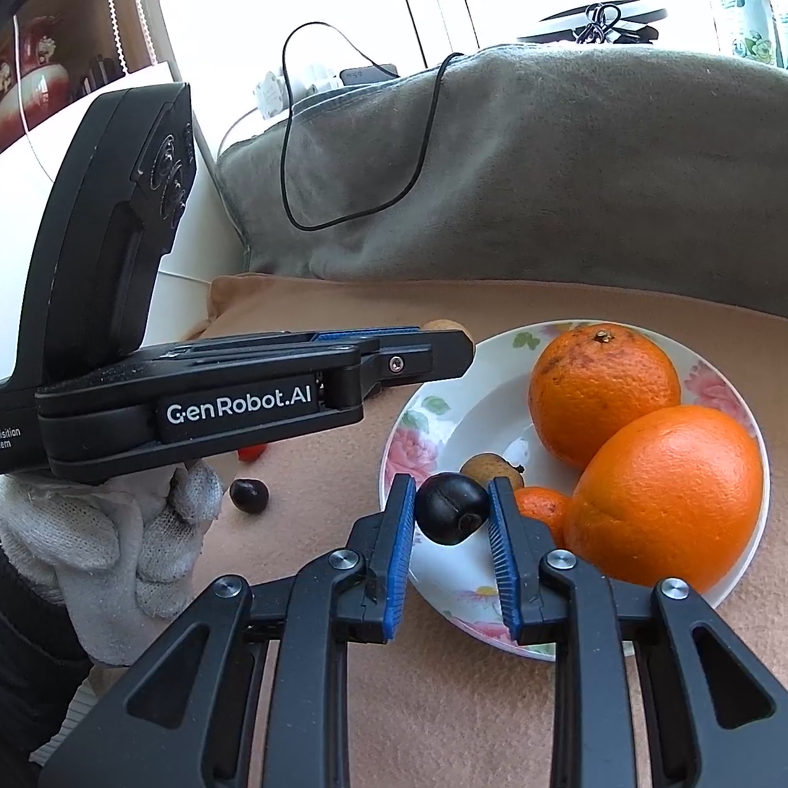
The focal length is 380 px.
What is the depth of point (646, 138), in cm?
16.1
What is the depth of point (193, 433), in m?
0.064
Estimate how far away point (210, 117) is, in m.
0.331
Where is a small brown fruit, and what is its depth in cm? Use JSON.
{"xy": [483, 467], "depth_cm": 16.4}
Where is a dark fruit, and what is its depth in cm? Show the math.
Pixel: (449, 503)
Edge pixels: (421, 530), (477, 483)
Span in the image = √((477 − 421)² + (530 − 483)²) = 73 px
Actual span ≈ 2.2 cm
Depth = focal length × actual span / span in the image = 380 × 2.2 / 73 = 11.5 cm
